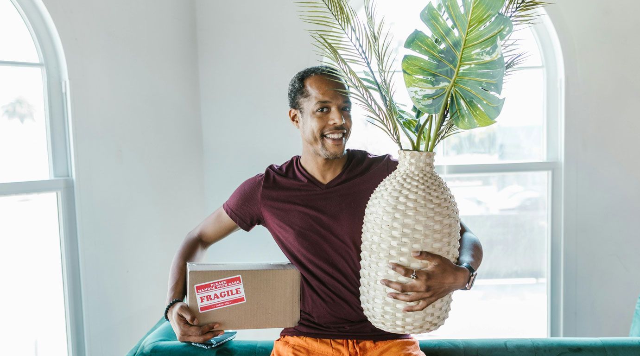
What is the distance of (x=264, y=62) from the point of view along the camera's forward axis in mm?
2500

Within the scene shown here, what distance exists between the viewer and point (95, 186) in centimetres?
204

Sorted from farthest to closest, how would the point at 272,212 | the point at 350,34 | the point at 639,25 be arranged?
the point at 639,25 → the point at 272,212 → the point at 350,34

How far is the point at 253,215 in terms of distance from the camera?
151 centimetres

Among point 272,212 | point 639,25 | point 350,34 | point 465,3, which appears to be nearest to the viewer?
point 465,3

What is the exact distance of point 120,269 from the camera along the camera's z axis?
212 cm

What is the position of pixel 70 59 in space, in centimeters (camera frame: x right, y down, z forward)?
(-92, -44, 196)

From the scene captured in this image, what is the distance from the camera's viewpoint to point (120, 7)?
2.14 meters

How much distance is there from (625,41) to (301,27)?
1483mm

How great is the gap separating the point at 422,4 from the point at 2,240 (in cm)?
207

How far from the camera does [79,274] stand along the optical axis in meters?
2.03

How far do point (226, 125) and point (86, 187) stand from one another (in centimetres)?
76

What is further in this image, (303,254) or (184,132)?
(184,132)

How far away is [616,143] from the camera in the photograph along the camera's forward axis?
8.02ft

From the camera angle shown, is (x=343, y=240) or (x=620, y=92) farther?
(x=620, y=92)

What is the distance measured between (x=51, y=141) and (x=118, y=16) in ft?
1.86

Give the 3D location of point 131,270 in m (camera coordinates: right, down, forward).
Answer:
(-0.79, 0.39, 2.17)

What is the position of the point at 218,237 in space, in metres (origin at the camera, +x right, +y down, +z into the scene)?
(-0.31, 0.18, 1.60)

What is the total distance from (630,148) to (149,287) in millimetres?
2280

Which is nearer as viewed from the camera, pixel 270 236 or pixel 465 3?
pixel 465 3

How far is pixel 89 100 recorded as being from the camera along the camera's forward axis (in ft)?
6.63

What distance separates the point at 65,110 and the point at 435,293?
1597 millimetres

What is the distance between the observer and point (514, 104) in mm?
2590
